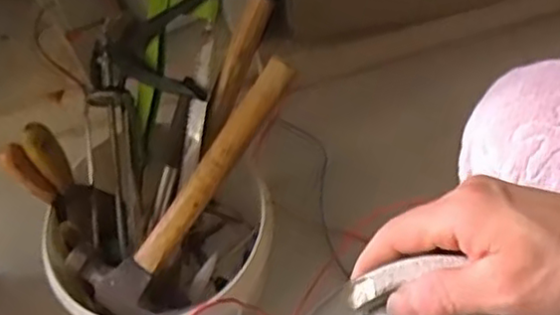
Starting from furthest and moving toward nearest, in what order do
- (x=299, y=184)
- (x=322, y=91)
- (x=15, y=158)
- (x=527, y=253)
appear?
(x=322, y=91), (x=299, y=184), (x=15, y=158), (x=527, y=253)

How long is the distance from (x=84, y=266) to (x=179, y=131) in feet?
0.545

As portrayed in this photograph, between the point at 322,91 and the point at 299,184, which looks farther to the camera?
the point at 322,91

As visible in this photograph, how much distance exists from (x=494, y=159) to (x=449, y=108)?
622mm

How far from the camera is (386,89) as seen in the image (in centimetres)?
97.9

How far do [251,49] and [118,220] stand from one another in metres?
0.245

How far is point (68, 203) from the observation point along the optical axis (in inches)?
28.44

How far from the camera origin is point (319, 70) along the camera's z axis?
0.949m

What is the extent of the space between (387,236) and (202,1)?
1.314 feet

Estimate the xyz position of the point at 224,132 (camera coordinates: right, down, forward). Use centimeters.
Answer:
(-5.4, -2.5, 66.4)

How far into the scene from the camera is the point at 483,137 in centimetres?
40.4

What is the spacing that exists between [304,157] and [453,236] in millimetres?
569

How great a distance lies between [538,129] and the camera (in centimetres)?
38.2

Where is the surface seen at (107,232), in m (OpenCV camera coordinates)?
(-0.188, 0.082, 0.752)

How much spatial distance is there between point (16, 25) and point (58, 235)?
0.395m

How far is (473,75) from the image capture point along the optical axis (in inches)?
38.90

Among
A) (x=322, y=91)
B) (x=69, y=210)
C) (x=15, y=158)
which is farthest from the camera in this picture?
(x=322, y=91)

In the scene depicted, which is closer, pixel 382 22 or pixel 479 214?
pixel 479 214

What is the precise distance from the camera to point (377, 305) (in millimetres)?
351

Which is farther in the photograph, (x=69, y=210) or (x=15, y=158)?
(x=69, y=210)

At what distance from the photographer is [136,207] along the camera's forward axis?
739 millimetres

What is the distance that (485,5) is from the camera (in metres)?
0.906

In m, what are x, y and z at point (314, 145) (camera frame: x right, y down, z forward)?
(0.048, -0.016, 0.912)
